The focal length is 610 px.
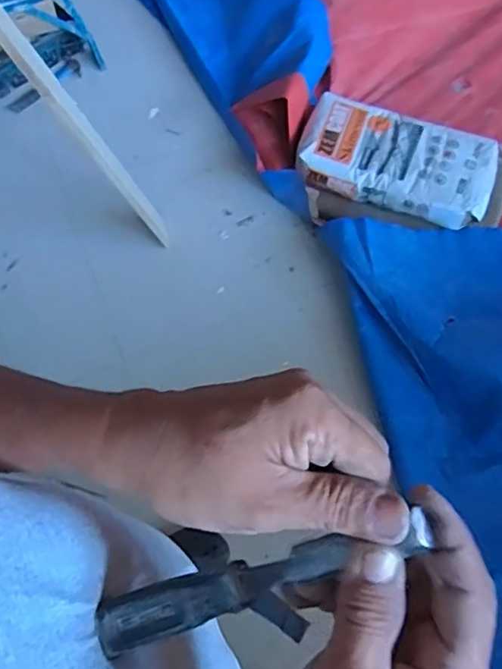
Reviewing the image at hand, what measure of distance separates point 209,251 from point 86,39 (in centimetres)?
82.8

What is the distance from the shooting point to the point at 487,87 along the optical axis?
1875 millimetres

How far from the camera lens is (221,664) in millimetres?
379

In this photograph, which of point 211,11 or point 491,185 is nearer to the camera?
point 491,185

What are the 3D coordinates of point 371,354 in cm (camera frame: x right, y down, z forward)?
(30.0, 4.8, 150.1)

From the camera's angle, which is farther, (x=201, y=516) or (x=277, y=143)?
(x=277, y=143)

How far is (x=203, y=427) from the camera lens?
0.875ft

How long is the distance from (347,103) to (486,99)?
0.484 meters

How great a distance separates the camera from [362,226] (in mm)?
1530

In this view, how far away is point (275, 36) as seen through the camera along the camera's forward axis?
1.797 meters

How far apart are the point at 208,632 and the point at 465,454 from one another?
44.55 inches

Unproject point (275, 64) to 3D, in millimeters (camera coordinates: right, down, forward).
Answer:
(74, -796, 1770)

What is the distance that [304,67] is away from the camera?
68.00 inches

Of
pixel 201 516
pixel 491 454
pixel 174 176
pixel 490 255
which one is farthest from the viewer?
pixel 174 176

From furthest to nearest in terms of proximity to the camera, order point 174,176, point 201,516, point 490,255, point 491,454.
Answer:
point 174,176, point 490,255, point 491,454, point 201,516

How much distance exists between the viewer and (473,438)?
54.59 inches

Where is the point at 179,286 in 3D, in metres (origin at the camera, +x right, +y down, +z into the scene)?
(-0.193, -0.133, 1.657)

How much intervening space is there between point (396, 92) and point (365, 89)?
102mm

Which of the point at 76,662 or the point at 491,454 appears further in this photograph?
the point at 491,454

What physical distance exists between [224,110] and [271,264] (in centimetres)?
53.8

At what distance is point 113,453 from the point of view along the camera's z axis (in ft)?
0.905

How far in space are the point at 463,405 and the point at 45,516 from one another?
1.248 m

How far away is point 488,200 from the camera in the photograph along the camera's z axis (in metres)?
1.595
